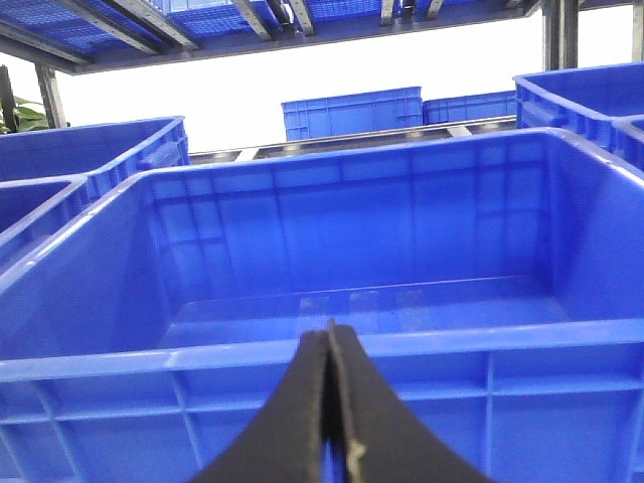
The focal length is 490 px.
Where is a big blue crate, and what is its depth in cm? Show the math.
Position in the image: (396, 108)
Endpoints: (285, 122), (421, 105)
Size in pixels = sqrt((421 - 285)^2 + (122 - 105)^2) = 137 px
Actual size: about 42.5 cm
Depth = focal length * actual size / size in pixels = 490 * 42.5 / 137 = 152.0 cm
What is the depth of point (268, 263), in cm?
54.6
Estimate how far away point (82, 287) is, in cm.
38.8
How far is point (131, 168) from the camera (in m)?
0.613
